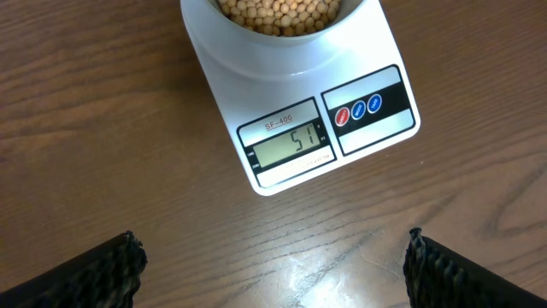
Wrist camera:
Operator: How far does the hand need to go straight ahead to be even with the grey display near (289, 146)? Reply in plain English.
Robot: 13 cm along the approach axis.
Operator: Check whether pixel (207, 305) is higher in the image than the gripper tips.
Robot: No.
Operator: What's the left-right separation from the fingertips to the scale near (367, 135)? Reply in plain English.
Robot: It comes to 8 cm to the right.
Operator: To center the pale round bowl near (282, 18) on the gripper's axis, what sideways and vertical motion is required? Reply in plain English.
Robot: Jog 1 cm to the right and 7 cm up.
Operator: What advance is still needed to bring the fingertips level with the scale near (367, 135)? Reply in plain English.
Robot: Something like 14 cm.
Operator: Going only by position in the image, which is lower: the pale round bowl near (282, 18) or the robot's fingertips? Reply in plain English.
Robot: In the image, the robot's fingertips appear lower than the pale round bowl near (282, 18).
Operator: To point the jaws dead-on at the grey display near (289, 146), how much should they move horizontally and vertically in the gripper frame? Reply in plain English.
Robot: The sideways and vertical offset from the gripper's axis to the grey display near (289, 146) is 1 cm to the right and 2 cm down.
